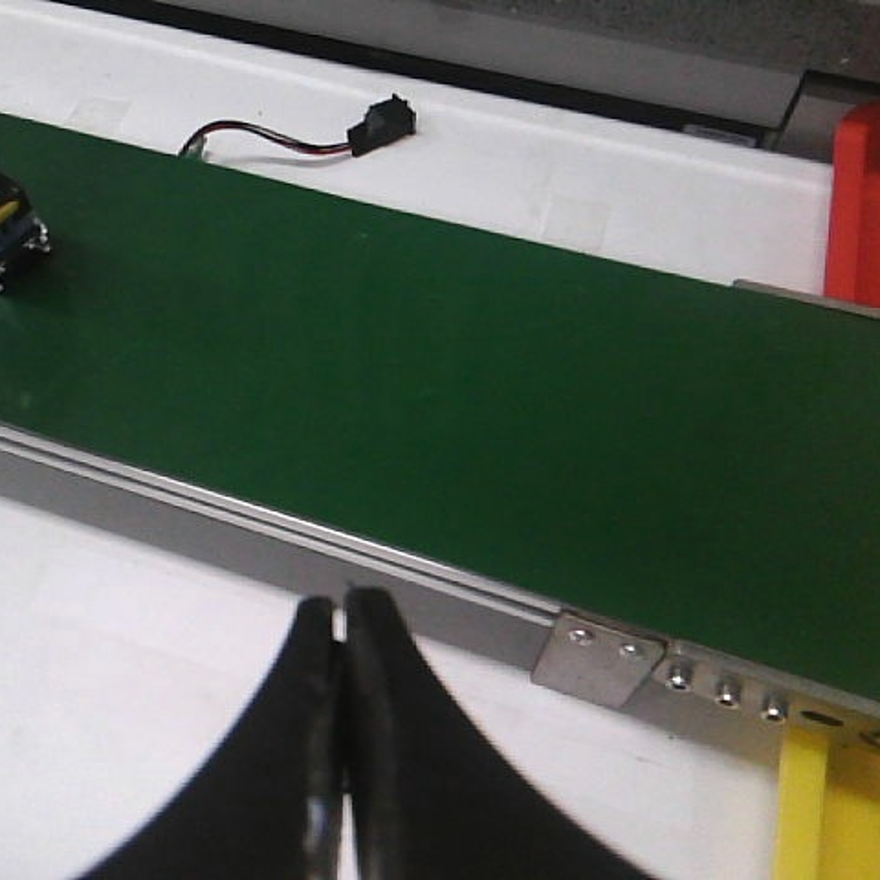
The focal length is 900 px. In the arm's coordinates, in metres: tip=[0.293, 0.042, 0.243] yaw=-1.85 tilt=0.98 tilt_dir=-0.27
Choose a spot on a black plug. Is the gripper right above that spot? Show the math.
Black plug: at (389, 120)
Where the gripper would land: (367, 877)
Error right in the image ~ 0.022 m
Error up in the image ~ 0.379 m
Image right, in the arm's axes = (cos(yaw), sin(yaw)) = (cos(-1.85), sin(-1.85)) = (-0.276, -0.961)
Image up, in the arm's axes = (-sin(yaw), cos(yaw)) = (0.961, -0.276)
Move = error right * image right + error up * image up = 0.022 * (-0.276, -0.961) + 0.379 * (0.961, -0.276) = (0.358, -0.126) m
Target = tip + move = (0.293, 0.042) + (0.358, -0.126) = (0.651, -0.084) m
Length of the move = sqrt(0.358**2 + (-0.126)**2) = 0.380 m
Lined up (within 0.02 m)? 0.380 >= 0.02, so no
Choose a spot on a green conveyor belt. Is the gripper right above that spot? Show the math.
Green conveyor belt: at (679, 457)
Where the gripper would land: (367, 877)
Error right in the image ~ 0.112 m
Error up in the image ~ 0.128 m
Image right, in the arm's axes = (cos(yaw), sin(yaw)) = (cos(-1.85), sin(-1.85)) = (-0.276, -0.961)
Image up, in the arm's axes = (-sin(yaw), cos(yaw)) = (0.961, -0.276)
Move = error right * image right + error up * image up = 0.112 * (-0.276, -0.961) + 0.128 * (0.961, -0.276) = (0.092, -0.143) m
Target = tip + move = (0.293, 0.042) + (0.092, -0.143) = (0.385, -0.101) m
Length of the move = sqrt(0.092**2 + (-0.143)**2) = 0.170 m
Lined up (within 0.02 m)? 0.170 >= 0.02, so no
